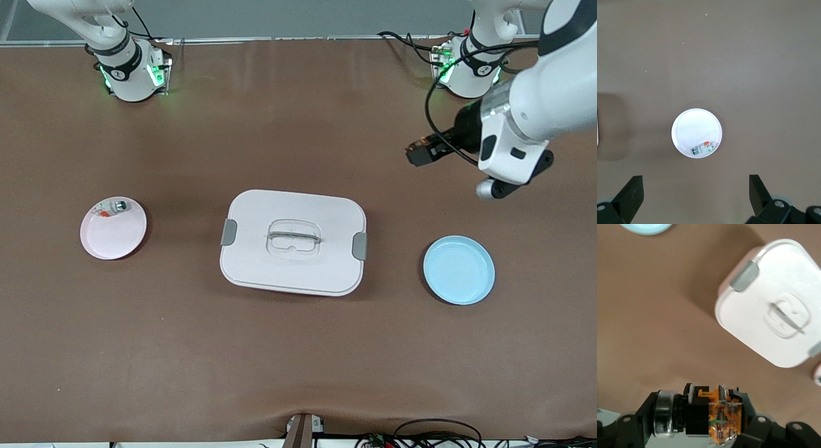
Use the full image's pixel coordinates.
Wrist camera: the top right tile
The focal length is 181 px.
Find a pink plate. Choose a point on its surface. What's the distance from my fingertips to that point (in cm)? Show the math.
Where the fingertips would meet: at (696, 178), depth ~ 16.4 cm
Pink plate: at (693, 125), depth ~ 67.1 cm
Forward = object depth - fingertip depth = 67.1 - 16.4 = 50.7 cm
Right of the fingertips ~ -4.4 cm
Down from the fingertips ~ -1.3 cm
Straight-line distance = sqrt(forward**2 + right**2 + down**2) = sqrt(50.7**2 + (-4.4)**2 + (-1.3)**2) = 50.9 cm
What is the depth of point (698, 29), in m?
0.641
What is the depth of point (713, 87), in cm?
66.1
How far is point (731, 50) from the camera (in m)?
0.647
